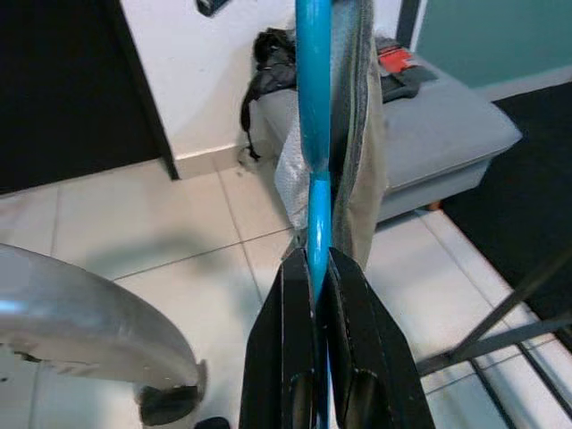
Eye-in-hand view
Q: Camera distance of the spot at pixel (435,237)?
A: 1.043 metres.
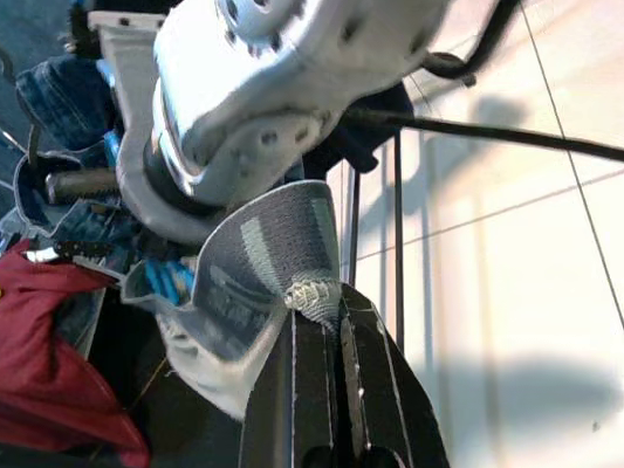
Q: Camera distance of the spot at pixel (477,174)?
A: 1.054 metres.
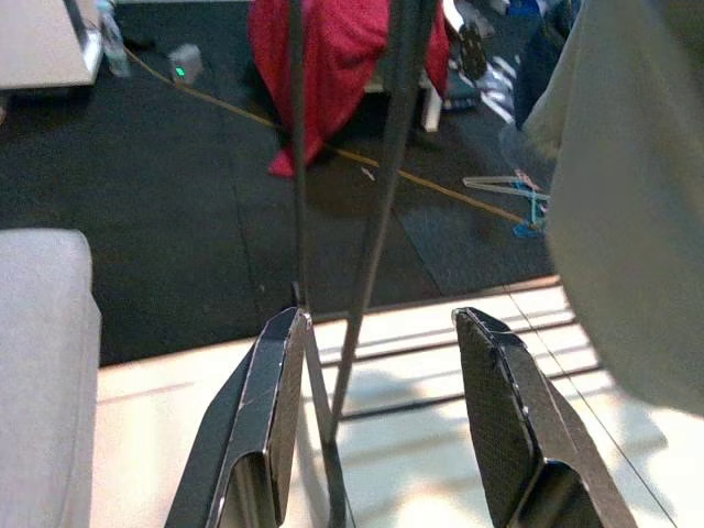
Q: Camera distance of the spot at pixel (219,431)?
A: 0.069 metres.
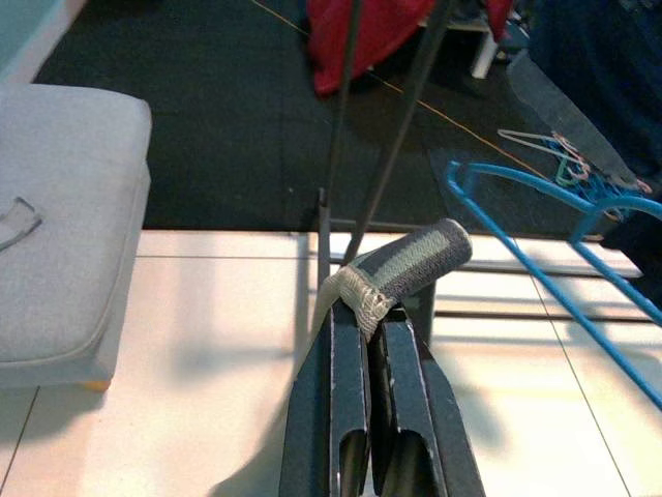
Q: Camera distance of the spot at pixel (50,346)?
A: 0.505 metres.
